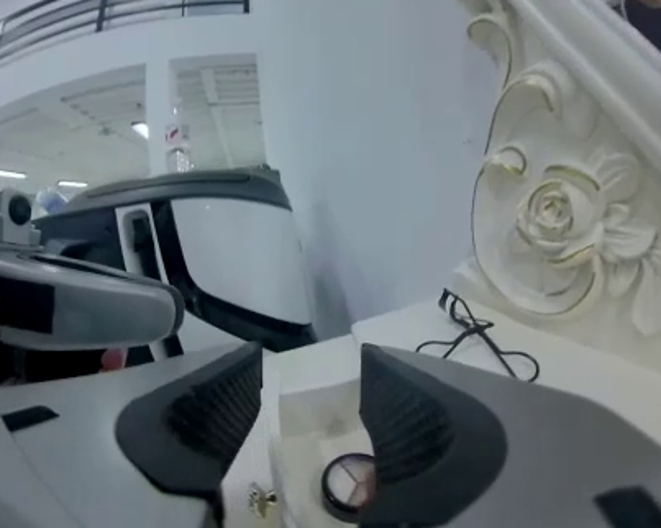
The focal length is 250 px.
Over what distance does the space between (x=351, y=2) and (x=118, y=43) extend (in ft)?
8.374

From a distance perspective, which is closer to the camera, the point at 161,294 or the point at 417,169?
the point at 161,294

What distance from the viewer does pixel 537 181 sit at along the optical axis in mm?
153

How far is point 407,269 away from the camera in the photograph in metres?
0.417

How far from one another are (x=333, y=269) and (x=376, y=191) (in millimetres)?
359

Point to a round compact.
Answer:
(348,484)

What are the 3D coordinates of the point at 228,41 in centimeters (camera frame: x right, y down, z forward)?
(-89.2, -195.9, 156.6)

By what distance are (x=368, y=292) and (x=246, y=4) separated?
303.6 cm

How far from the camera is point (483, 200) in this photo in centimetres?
20.6

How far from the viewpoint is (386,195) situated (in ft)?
1.395

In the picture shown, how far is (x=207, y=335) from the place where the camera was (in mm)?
467

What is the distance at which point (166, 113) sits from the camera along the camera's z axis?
62.46 inches

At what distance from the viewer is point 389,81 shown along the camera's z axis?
0.321 metres

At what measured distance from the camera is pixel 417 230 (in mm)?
367

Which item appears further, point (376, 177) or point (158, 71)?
point (158, 71)

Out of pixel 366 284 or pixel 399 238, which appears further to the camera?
pixel 366 284

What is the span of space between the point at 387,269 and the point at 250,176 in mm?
352

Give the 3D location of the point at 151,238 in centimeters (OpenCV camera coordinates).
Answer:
(-33.6, -3.9, 40.0)
